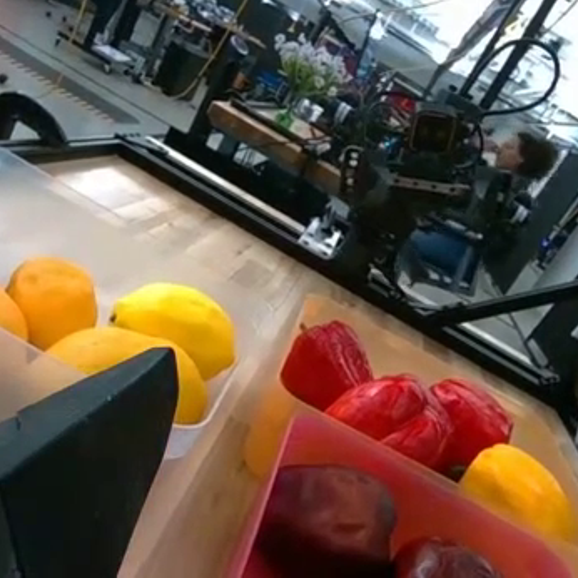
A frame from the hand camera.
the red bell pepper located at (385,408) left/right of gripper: right
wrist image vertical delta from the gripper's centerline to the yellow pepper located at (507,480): 8.1 inches down
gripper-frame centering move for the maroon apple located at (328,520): 0.5 inches left / 5.7 inches down
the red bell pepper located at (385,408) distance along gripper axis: 8.2 inches
